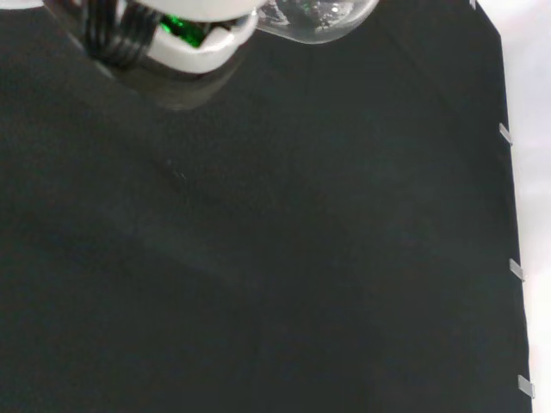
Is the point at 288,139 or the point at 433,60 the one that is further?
the point at 433,60

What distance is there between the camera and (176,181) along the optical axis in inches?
14.24

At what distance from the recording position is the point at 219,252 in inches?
14.72

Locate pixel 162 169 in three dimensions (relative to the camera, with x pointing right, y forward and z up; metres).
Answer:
(-0.078, 0.356, 0.026)

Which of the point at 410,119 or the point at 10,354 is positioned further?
the point at 410,119

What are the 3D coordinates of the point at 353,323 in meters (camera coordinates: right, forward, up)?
(0.067, 0.466, -0.103)

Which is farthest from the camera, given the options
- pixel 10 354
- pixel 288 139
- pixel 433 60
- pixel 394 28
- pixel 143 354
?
pixel 433 60

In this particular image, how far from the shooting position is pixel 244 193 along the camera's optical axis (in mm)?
408

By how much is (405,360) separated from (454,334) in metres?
0.112

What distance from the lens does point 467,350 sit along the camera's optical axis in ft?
1.993

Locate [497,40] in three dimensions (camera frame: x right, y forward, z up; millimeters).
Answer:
(415, 1007, 318)

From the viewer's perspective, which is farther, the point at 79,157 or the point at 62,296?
the point at 79,157

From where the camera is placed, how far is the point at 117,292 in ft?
1.015

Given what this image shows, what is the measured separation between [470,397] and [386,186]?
0.252 metres

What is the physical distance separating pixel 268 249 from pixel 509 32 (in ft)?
2.732

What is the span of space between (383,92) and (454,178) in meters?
0.169

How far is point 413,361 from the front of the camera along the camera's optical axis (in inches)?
20.52

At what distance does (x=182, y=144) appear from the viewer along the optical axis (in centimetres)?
37.4

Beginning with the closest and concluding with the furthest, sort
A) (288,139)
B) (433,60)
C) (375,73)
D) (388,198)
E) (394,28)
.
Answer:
1. (288,139)
2. (388,198)
3. (375,73)
4. (394,28)
5. (433,60)

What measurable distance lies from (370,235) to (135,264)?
0.881 feet

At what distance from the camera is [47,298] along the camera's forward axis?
0.919 feet

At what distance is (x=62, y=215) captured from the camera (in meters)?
0.297

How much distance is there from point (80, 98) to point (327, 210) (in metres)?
0.238
